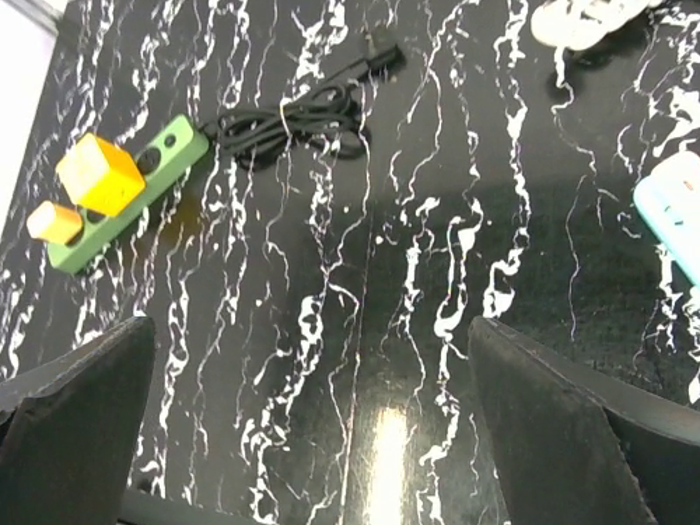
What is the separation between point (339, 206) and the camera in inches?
21.01

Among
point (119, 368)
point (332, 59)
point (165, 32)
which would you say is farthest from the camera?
point (165, 32)

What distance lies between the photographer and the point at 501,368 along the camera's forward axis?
0.417ft

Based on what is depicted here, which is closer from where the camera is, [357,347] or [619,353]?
[619,353]

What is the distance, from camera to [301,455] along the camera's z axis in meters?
0.478

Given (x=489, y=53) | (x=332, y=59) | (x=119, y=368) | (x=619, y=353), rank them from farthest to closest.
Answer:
(x=332, y=59), (x=489, y=53), (x=619, y=353), (x=119, y=368)

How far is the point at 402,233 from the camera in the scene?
1.632ft

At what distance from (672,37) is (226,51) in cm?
47.3

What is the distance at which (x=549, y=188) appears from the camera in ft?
1.489

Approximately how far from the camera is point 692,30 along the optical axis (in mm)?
442

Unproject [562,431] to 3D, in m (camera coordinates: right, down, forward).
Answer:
(0.036, 0.029, 0.096)

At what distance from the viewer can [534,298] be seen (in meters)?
0.434

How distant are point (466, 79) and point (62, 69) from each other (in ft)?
2.128

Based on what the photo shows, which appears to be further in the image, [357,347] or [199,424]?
[199,424]

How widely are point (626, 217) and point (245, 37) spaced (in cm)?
47.7

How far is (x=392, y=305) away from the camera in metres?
0.482

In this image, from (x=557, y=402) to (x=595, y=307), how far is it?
1.143 ft

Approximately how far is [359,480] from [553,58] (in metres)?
0.396

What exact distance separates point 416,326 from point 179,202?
0.326 m

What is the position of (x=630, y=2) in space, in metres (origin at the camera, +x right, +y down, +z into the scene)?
(0.215, -0.200, 0.430)

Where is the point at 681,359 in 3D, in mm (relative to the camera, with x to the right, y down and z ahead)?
(224, 66, 383)

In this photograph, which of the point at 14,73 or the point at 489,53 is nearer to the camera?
the point at 489,53

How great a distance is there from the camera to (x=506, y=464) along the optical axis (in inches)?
4.92
